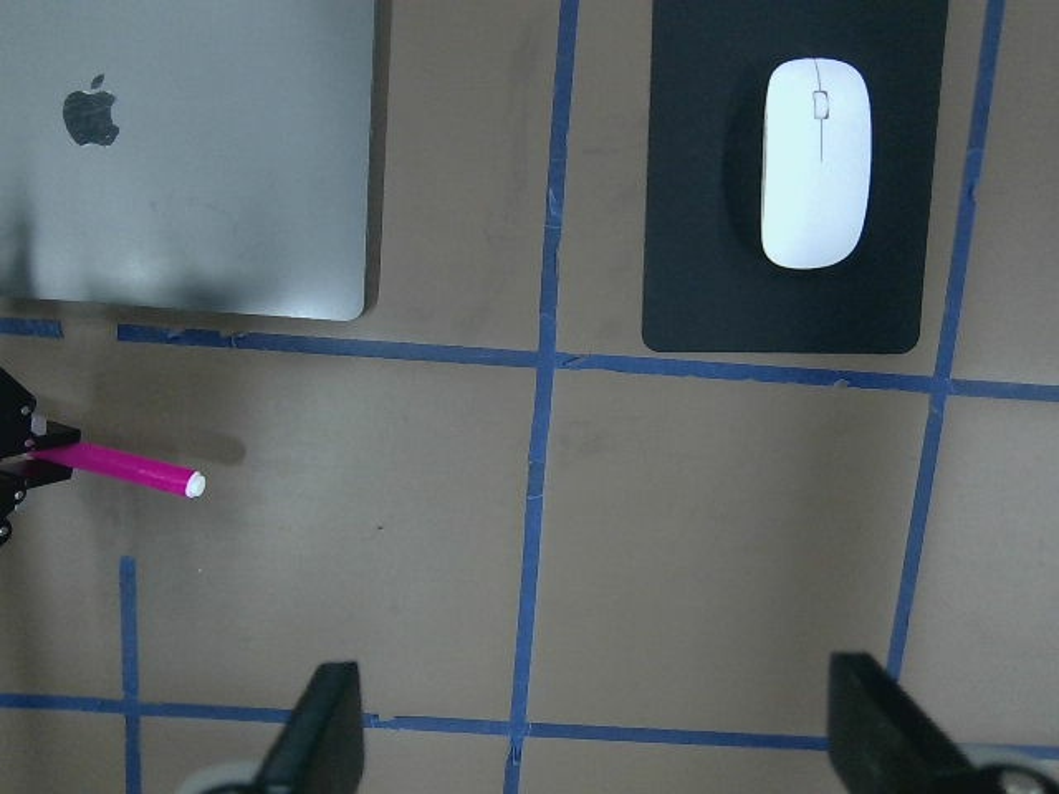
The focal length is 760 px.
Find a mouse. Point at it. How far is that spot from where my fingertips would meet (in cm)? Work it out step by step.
Where the fingertips would meet: at (591, 679), depth ≈ 16.0 cm
Mouse: at (818, 106), depth ≈ 41.1 cm
Forward = object depth − fingertip depth = 41.1 − 16.0 = 25.1 cm
Right of the fingertips ≈ 13.9 cm
Down from the fingertips ≈ -21.4 cm
Total distance = √(forward² + right² + down²) = √(25.1² + 13.9² + (-21.4)²) = 35.8 cm
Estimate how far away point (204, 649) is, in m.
0.479
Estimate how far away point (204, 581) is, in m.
0.471
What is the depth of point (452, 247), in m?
0.440
